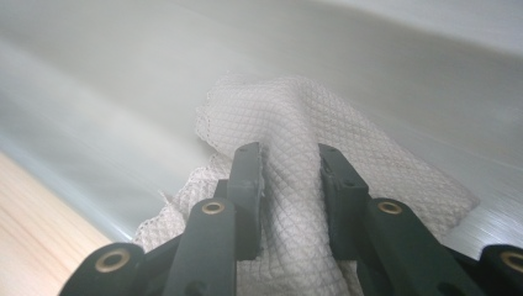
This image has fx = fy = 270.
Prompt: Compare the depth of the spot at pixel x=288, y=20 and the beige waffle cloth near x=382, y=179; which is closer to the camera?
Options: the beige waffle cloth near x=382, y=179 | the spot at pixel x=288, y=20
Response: the beige waffle cloth near x=382, y=179

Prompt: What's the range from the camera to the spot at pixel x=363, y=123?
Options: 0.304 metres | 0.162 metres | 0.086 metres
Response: 0.162 metres

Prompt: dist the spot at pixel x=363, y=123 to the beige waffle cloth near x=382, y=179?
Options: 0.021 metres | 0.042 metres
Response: 0.042 metres

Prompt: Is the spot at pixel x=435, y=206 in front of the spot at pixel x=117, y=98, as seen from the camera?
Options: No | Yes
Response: Yes

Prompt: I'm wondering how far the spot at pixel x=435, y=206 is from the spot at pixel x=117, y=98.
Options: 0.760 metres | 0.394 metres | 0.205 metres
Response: 0.205 metres

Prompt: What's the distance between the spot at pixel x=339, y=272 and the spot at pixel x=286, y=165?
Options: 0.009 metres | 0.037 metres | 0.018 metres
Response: 0.037 metres

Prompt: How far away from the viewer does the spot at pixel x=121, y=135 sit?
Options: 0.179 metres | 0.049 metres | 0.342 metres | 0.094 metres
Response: 0.179 metres

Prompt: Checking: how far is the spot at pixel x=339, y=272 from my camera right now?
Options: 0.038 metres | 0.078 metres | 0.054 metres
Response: 0.078 metres

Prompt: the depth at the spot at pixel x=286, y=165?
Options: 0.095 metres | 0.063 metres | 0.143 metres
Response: 0.095 metres

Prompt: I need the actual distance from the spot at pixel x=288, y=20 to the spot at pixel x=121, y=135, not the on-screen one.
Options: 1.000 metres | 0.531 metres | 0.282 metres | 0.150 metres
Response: 0.150 metres

